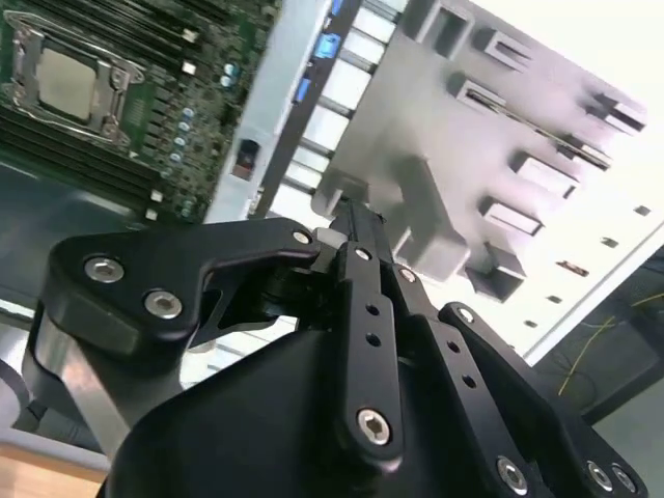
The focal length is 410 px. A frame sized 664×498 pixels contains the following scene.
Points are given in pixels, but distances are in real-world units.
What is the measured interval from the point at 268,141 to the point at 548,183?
0.892 feet

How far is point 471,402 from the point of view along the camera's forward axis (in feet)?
0.26

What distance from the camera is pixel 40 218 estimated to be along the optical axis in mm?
326

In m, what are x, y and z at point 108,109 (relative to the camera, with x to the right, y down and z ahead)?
(-0.178, -0.109, 0.326)

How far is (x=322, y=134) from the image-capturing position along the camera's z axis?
0.35 m

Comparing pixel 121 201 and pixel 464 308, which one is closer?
pixel 464 308

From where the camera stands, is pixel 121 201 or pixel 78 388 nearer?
pixel 78 388

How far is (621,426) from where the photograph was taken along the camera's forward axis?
1656 millimetres

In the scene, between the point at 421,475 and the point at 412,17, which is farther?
the point at 412,17

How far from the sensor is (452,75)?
0.32m

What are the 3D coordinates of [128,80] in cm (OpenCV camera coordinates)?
(-15.7, -12.8, 31.5)

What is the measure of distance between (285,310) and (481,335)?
0.06 m

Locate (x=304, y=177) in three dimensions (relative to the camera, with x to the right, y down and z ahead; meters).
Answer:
(-0.024, -0.062, 0.375)

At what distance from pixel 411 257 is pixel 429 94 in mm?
150

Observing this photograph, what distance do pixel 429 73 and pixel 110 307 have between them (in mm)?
310

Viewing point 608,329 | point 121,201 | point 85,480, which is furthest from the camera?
point 608,329

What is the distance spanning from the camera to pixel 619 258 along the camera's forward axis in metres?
0.41

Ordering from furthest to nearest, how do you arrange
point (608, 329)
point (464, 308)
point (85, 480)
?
point (608, 329)
point (85, 480)
point (464, 308)

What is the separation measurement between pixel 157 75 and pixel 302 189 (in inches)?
5.89

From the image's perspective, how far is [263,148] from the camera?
0.19m

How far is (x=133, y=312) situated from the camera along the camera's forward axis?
0.07 meters

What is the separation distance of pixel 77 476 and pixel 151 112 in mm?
906

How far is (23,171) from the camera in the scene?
355 millimetres
